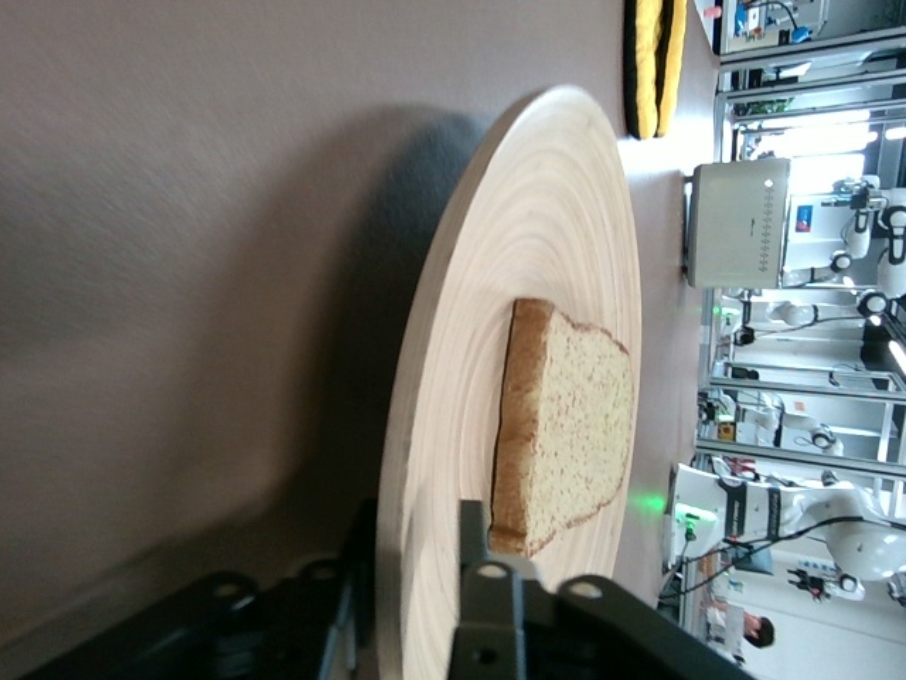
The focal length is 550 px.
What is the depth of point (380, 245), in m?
0.19
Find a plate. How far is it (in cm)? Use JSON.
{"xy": [538, 213], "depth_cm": 24.3}
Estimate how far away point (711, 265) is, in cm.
107.8
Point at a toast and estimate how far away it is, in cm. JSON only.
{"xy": [574, 425], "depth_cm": 28.8}
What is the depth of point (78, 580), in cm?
11.1
